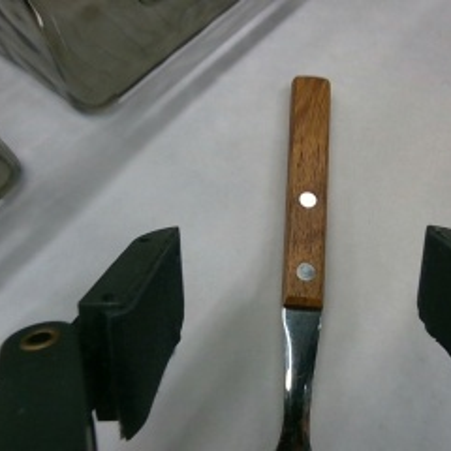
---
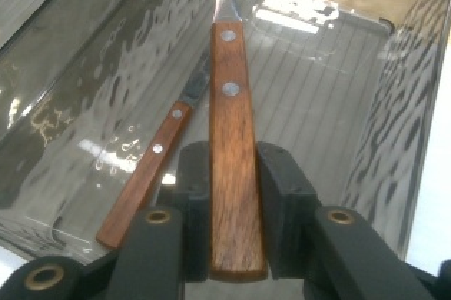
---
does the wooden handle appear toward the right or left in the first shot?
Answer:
right
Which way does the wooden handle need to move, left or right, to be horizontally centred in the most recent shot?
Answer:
right
